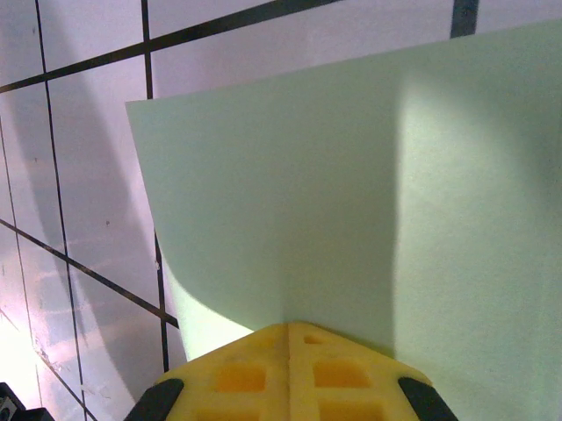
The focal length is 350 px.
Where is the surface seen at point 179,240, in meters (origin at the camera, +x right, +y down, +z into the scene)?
(-0.034, 0.009, 0.116)

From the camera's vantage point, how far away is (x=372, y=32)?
68mm

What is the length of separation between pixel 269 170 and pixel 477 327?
56mm

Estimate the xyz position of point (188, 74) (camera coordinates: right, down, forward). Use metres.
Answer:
(-0.028, -0.043, 0.106)

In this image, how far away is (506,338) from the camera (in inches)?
2.43

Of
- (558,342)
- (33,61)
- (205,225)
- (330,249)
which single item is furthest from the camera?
(33,61)

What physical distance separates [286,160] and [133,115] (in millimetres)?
71

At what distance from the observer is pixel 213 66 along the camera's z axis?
0.10 m

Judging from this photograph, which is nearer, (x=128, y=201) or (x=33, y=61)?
(x=128, y=201)

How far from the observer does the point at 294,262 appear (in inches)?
3.44

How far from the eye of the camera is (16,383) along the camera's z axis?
352 millimetres

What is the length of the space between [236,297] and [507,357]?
0.225 feet

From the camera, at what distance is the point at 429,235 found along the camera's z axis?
0.220 ft

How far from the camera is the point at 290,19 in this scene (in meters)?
0.08

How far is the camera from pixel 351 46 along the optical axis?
7.2 centimetres

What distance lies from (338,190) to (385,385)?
0.128 feet

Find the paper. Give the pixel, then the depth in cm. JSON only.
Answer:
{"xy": [316, 175], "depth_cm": 7.8}

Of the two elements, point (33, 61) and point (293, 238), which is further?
point (33, 61)
